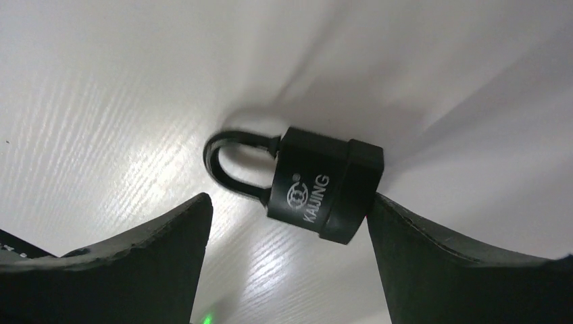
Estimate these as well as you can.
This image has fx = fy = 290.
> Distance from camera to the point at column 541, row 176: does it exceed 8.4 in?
No.
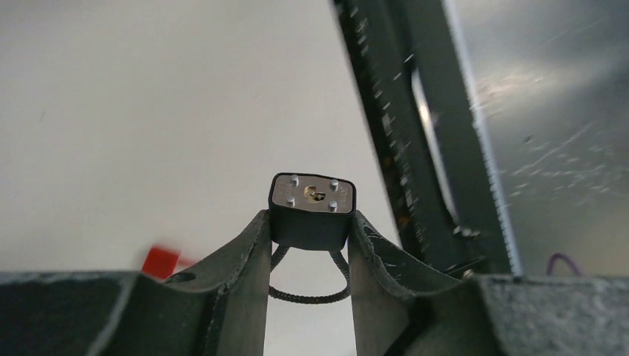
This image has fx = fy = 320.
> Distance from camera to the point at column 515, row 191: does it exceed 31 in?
No.
